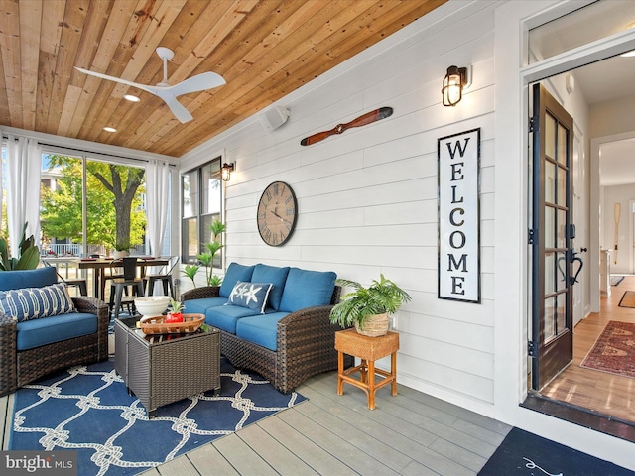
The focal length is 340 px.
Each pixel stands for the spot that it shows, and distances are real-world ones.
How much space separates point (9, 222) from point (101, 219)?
130 centimetres

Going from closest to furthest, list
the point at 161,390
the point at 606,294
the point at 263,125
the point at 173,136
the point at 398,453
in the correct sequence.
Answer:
the point at 398,453, the point at 161,390, the point at 263,125, the point at 173,136, the point at 606,294

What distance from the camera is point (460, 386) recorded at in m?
2.39

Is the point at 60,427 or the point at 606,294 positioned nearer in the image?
the point at 60,427

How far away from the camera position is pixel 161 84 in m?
2.93

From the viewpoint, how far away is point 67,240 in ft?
18.5

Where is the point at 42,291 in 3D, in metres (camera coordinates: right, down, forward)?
(-2.54, 0.49, 3.10)

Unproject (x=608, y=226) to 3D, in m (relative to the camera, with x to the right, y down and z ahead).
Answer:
(9.05, -0.35, 10.43)

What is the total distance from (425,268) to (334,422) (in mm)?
1284

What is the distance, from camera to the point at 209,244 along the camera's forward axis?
16.5ft

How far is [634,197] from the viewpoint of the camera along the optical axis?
9.87 meters

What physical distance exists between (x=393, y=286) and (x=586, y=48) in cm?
181

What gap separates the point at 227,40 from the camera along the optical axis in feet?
9.24

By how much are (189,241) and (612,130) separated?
6958 mm

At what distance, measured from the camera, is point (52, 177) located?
18.2 feet

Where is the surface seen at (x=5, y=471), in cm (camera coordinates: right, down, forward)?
(-160, 120, 172)

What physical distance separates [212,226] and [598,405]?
4716 mm

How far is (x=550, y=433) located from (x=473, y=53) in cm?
248

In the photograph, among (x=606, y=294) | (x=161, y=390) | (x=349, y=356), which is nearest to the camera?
(x=161, y=390)

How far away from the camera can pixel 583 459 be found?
1783 mm

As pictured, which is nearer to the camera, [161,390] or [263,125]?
[161,390]

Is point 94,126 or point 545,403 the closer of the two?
point 545,403

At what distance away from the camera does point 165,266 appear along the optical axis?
6195 mm
